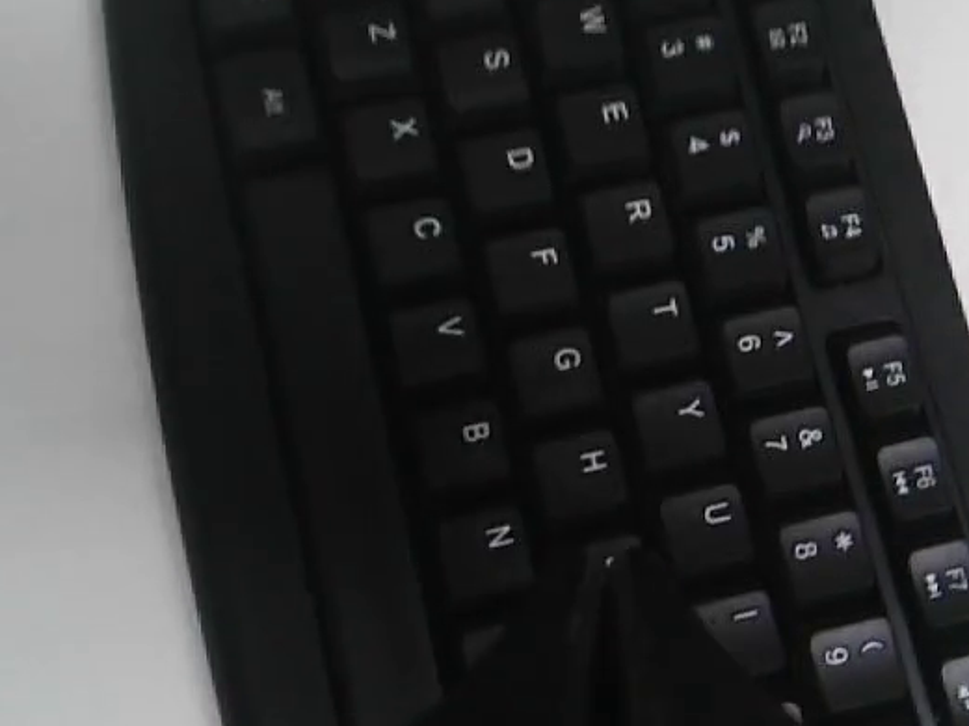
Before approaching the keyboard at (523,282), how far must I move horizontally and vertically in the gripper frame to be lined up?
1.3 cm to the left and 3.8 cm up
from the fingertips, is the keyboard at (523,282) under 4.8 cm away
no
